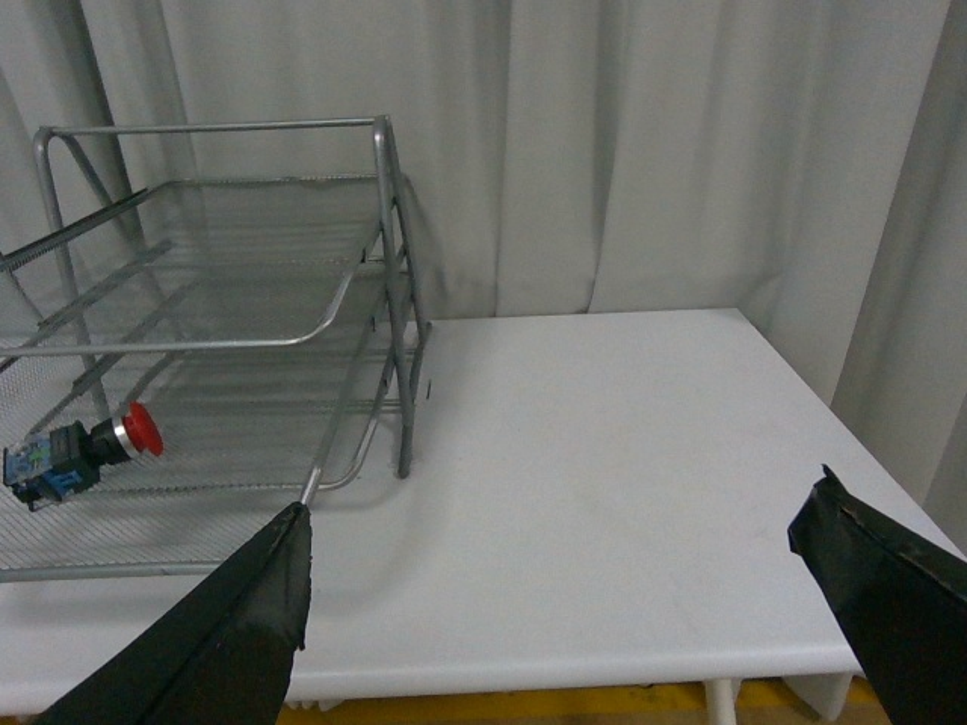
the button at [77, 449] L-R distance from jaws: Left: 26.1 cm
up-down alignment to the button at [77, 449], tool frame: Down: 15.8 cm
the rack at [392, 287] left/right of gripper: Left
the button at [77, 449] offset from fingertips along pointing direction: 21.8 cm
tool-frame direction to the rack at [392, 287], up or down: Down
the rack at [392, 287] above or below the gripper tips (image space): Above
